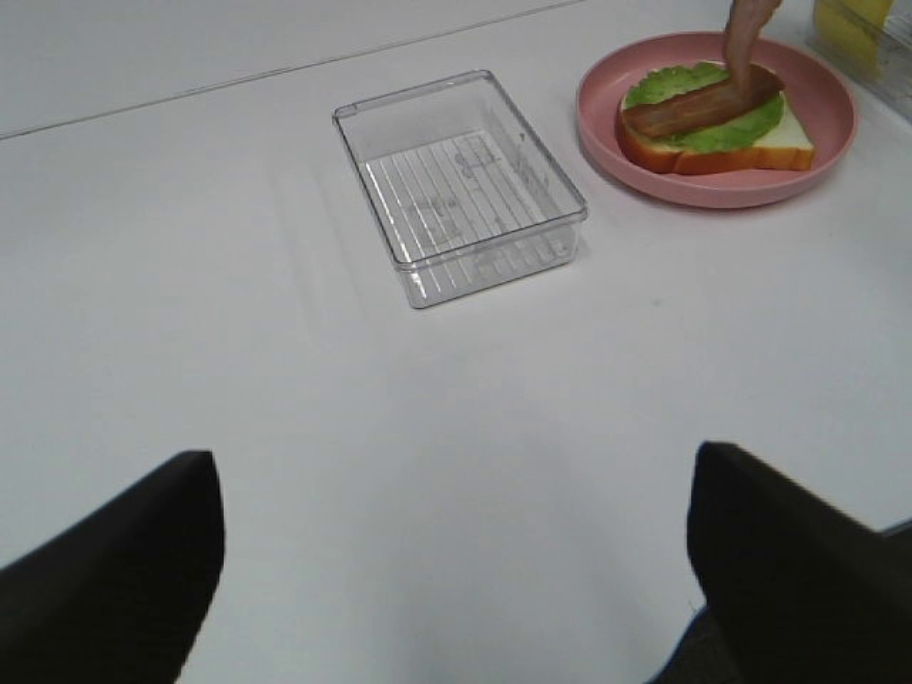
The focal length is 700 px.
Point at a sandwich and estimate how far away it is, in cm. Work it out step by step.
Pixel: (686, 120)
Edges: (615, 121), (793, 114)
Size in the image = √((793 − 615)² + (121 − 114)²) = 178 px
Physical size ≈ 13.2 cm
Distance from the camera = focal length × physical size ÷ size in the image = 700 × 13.2 ÷ 178 = 51.9 cm
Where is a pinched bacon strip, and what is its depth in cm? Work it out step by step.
Pixel: (710, 106)
Edges: (636, 129), (779, 79)
Size in the image = √((779 − 636)² + (129 − 79)²) = 151 px
Physical size ≈ 12.2 cm
Distance from the camera = focal length × physical size ÷ size in the image = 700 × 12.2 ÷ 151 = 56.6 cm
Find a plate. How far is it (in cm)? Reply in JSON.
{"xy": [821, 100], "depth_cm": 55.7}
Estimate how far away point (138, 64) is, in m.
0.71
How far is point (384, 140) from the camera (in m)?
0.58
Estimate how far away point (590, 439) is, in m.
0.40
